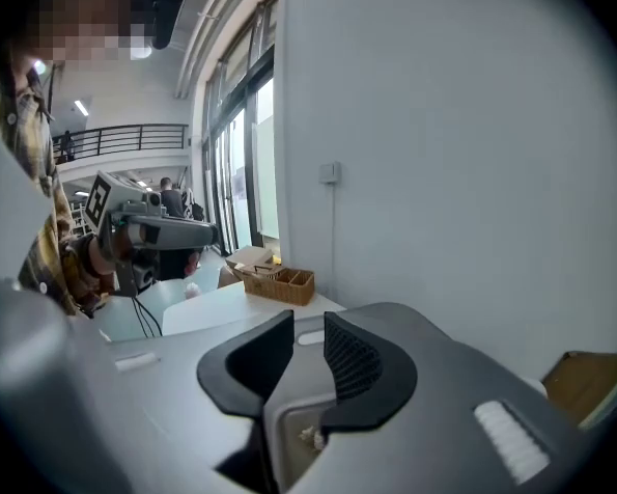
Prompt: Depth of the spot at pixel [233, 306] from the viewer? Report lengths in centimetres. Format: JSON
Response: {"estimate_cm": 57.9}

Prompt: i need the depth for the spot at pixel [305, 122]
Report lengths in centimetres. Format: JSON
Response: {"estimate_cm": 60.9}

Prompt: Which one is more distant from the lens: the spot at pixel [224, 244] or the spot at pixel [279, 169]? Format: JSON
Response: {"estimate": "spot at pixel [224, 244]"}

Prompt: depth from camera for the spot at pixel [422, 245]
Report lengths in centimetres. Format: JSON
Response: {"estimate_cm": 42.5}

